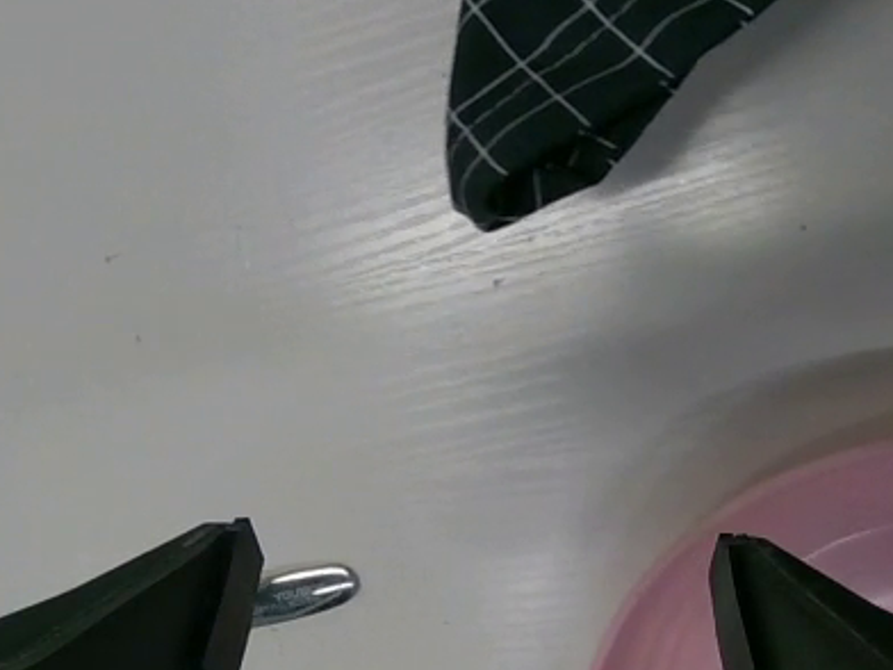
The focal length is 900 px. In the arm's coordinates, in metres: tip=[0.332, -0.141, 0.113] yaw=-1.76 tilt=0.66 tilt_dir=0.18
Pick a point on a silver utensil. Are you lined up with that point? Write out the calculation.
Silver utensil: at (306, 591)
Where the gripper would land if lowered vertically: (594, 414)
Error right in the image ≈ -0.093 m
Error up in the image ≈ -0.066 m
Image right, in the arm's axes = (cos(yaw), sin(yaw)) = (cos(-1.76), sin(-1.76)) = (-0.188, -0.982)
Image up, in the arm's axes = (-sin(yaw), cos(yaw)) = (0.982, -0.188)
Move = error right × image right + error up × image up = -0.093 × (-0.188, -0.982) + (-0.066) × (0.982, -0.188) = (-0.047, 0.104) m
Goal = tip + move = (0.332, -0.141) + (-0.047, 0.104) = (0.285, -0.037) m
Distance to move = √((-0.047)² + 0.104²) = 0.114 m
Lined up (within 0.02 m)? 0.114 ≥ 0.02, so no
